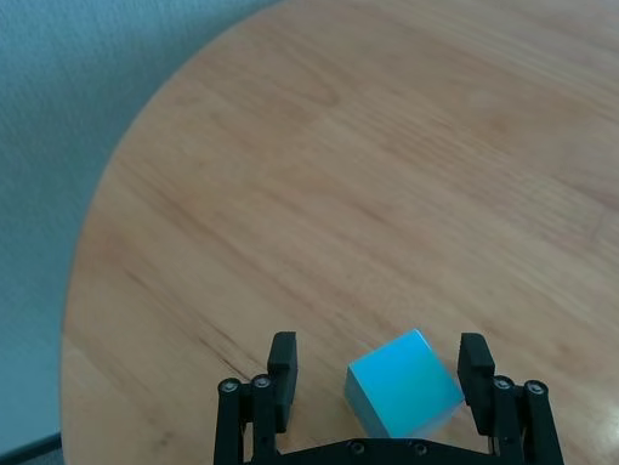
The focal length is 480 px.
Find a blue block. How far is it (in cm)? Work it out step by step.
Position in the image: (401, 392)
Edges: (358, 417), (442, 367)
Apparent size = sqrt((442 - 358)^2 + (417 - 367)^2) = 98 px
True size ≈ 3.6 cm
Distance from the camera = focal length * true size / apparent size = 480 * 3.6 / 98 = 17.6 cm
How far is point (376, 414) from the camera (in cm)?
15.8
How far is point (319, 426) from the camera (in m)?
0.182
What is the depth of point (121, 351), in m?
0.195
